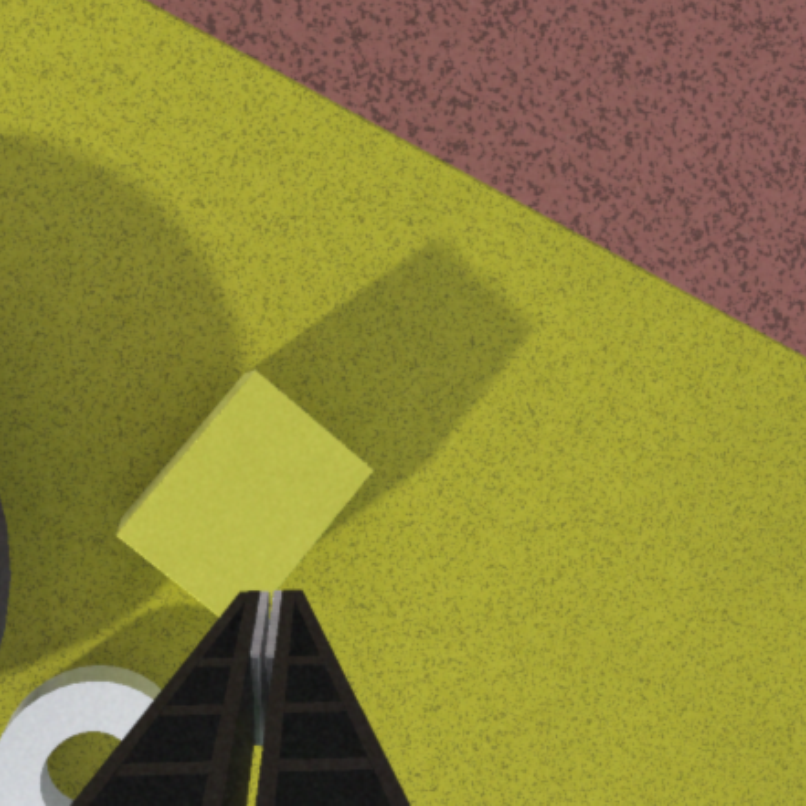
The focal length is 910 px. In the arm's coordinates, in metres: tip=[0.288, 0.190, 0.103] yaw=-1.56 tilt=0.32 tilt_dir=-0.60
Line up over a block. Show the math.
Block: pixel (243, 496)
Going straight down, the gripper lands at: (213, 506)
Offset right in the image ≈ 0.010 m
Offset up in the image ≈ 0.003 m
Image right, in the arm's axes = (cos(yaw), sin(yaw)) = (cos(-1.56), sin(-1.56)) = (0.011, -1.000)
Image up, in the arm's axes = (-sin(yaw), cos(yaw)) = (1.000, 0.011)
Move = offset right × image right + offset up × image up = 0.010 × (0.011, -1.000) + 0.003 × (1.000, 0.011) = (0.003, -0.010) m
Goal = tip + move = (0.288, 0.190) + (0.003, -0.010) = (0.291, 0.180) m
Distance to move = √(0.003² + (-0.010)²) = 0.010 m
Already lined up (within 0.02 m)? 0.010 < 0.02, so yes
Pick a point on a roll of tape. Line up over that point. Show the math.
Roll of tape: pixel (59, 719)
Going straight down, the gripper lands at: (213, 506)
Offset right in the image ≈ -0.051 m
Offset up in the image ≈ -0.071 m
Image right, in the arm's axes = (cos(yaw), sin(yaw)) = (cos(-1.56), sin(-1.56)) = (0.011, -1.000)
Image up, in the arm's axes = (-sin(yaw), cos(yaw)) = (1.000, 0.011)
Move = offset right × image right + offset up × image up = -0.051 × (0.011, -1.000) + (-0.071) × (1.000, 0.011) = (-0.072, 0.050) m
Goal = tip + move = (0.288, 0.190) + (-0.072, 0.050) = (0.216, 0.240) m
Distance to move = √((-0.072)² + 0.050²) = 0.088 m
Already lined up (within 0.02 m)? 0.088 ≥ 0.02, so no
